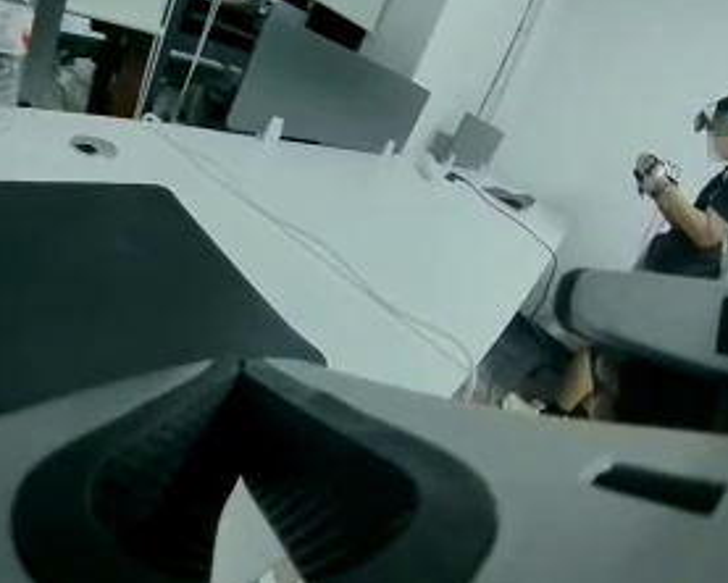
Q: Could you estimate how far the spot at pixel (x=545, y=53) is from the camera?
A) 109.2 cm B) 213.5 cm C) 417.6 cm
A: B) 213.5 cm
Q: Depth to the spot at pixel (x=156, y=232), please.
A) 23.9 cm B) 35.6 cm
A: B) 35.6 cm
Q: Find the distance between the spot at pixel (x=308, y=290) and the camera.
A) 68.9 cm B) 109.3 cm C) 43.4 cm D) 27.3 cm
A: C) 43.4 cm
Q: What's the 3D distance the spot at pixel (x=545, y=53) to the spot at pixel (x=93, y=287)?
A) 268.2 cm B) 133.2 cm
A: A) 268.2 cm
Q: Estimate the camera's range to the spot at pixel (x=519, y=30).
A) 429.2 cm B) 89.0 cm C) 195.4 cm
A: C) 195.4 cm
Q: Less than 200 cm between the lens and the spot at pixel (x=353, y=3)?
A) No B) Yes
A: B) Yes
